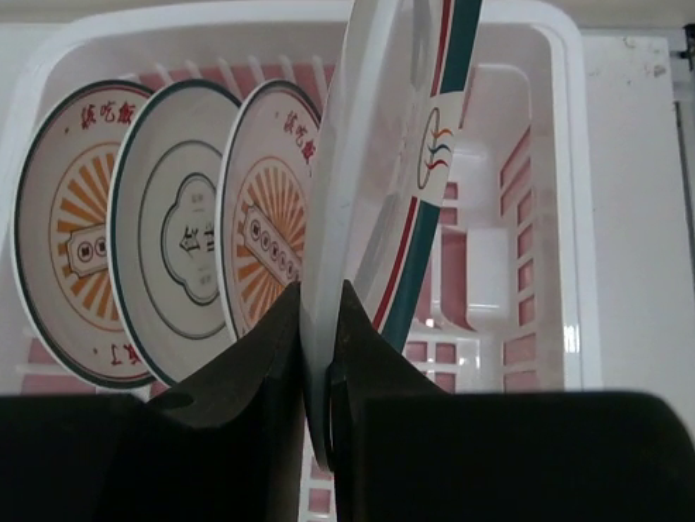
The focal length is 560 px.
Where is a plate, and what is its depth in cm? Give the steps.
Location: (58, 232)
Opposite edges: (81, 88), (81, 378)
Span in pixels = 378 − 88 = 290 px
Actual span ≈ 14.8 cm
Depth = focal length × actual span ÷ span in pixels = 560 × 14.8 ÷ 290 = 28.6 cm
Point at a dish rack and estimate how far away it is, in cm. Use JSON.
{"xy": [505, 322], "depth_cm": 34.5}
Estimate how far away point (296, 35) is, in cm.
32.0
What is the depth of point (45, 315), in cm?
26.4
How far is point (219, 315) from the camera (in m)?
0.338
